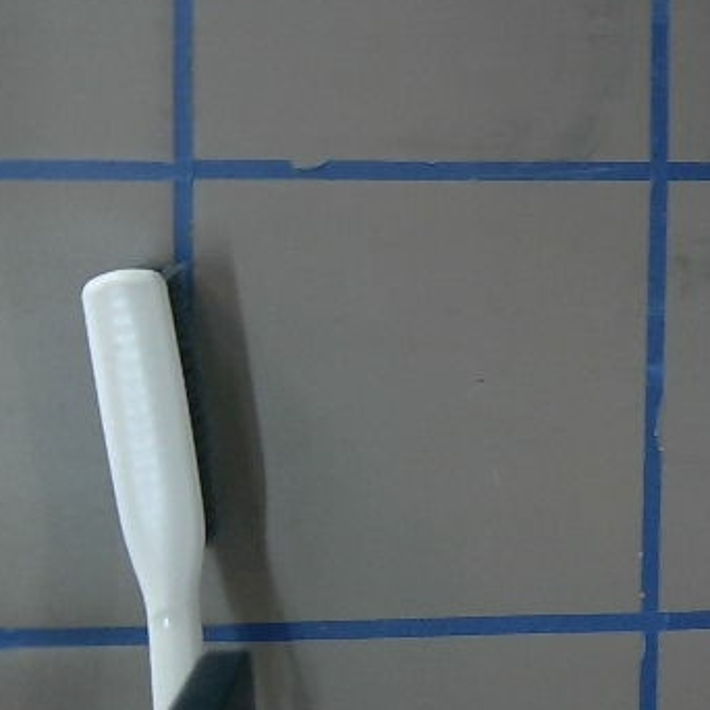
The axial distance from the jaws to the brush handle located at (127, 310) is 0.28 m.
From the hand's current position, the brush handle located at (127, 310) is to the left.
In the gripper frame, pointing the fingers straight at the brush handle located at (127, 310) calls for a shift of 0.17 m left and 0.04 m up.
